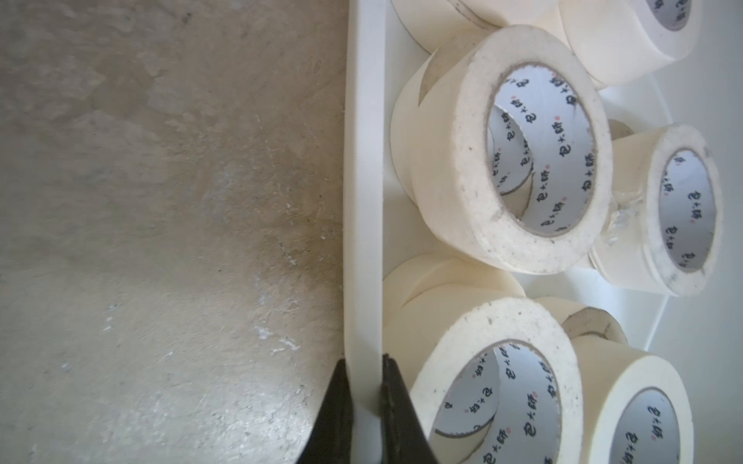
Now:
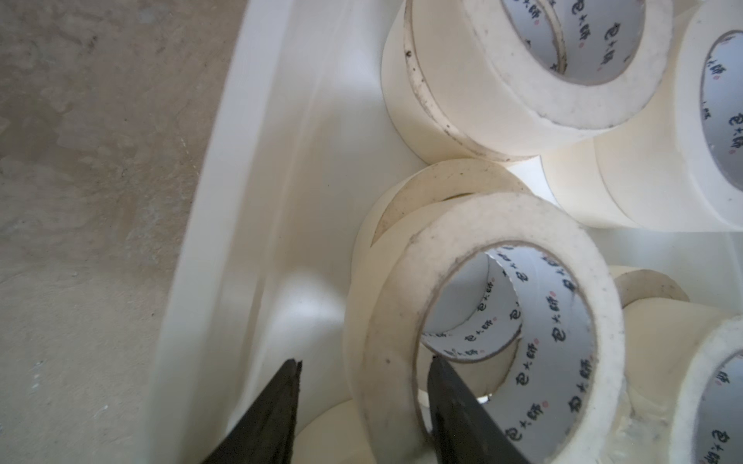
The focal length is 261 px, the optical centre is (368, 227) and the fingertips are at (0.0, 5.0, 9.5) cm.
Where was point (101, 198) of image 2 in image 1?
[183, 159]
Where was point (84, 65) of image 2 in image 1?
[177, 37]
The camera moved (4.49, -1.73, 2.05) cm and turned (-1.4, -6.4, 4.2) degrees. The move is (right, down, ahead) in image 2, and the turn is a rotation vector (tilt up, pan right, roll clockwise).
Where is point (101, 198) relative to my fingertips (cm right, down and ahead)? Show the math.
Same point in image 1: (183, 159)
Lens distortion: small
Corrected for the turn = (183, 159) rotated by (1.4, 6.4, -4.2) degrees = (219, 169)
Parallax in x = 219 - 101 = 118 px
Pixels from centre = 219 - 368 = -149 px
Depth = (focal length · move right - pixels from centre · move ahead) / parallax = (261 · 4.49 - (-149) · 2.05) / 118 = (1171.89 - (-305.45)) / 118 = 1477.34 / 118 = 12.5 cm
Right of the camera = (x - centre x) · depth / focal length = (101 - 368) · 12.5 / 261 = -12.8 cm
Down from the camera = (y - centre y) · depth / focal length = (198 - 227) · 12.5 / 261 = -1.4 cm
Offset = (right, down, depth) - fingertips = (-12.8, -1.4, 12.5) - (0.0, 5.0, 9.5) = (-12.8, -6.4, 3.0) cm
Is that point where the fingertips would close? no
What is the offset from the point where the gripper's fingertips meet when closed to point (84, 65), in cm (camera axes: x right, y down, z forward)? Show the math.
Same point in image 1: (177, 37)
Lens distortion: small
Corrected for the turn = (177, 37) rotated by (1.4, 6.4, -4.2) degrees = (203, 54)
Parallax in x = 203 - 84 = 119 px
Pixels from centre = 203 - 368 = -165 px
Depth = (focal length · move right - pixels from centre · move ahead) / parallax = (261 · 4.49 - (-165) · 2.05) / 119 = (1171.89 - (-338.25)) / 119 = 1510.14 / 119 = 12.7 cm
Right of the camera ≈ -13.9 cm
Down from the camera ≈ -7.4 cm
Offset = (right, down, depth) - fingertips = (-13.9, -7.4, 12.7) - (0.0, 5.0, 9.5) = (-13.9, -12.4, 3.2) cm
Is that point where the fingertips would close? no
